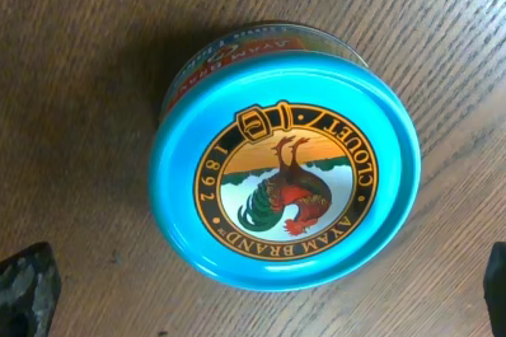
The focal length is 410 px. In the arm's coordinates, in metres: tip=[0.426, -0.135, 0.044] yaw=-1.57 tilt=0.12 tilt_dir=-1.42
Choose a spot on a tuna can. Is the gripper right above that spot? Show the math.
Tuna can: pixel (285, 169)
Spot straight below the gripper: (266, 212)
Error right in the picture ≈ 0.005 m
Error up in the picture ≈ 0.014 m
Picture right, in the arm's axes = (cos(yaw), sin(yaw)) = (cos(-1.57), sin(-1.57)) = (0.001, -1.000)
Picture up, in the arm's axes = (-sin(yaw), cos(yaw)) = (1.000, 0.001)
Move = error right · picture right + error up · picture up = 0.005 · (0.001, -1.000) + 0.014 · (1.000, 0.001) = (0.014, -0.005) m
Goal = tip + move = (0.426, -0.135) + (0.014, -0.005) = (0.440, -0.140) m
Length of the move = √(0.014² + (-0.005)²) = 0.015 m
Lined up (within 0.02 m)? 0.015 < 0.02, so yes
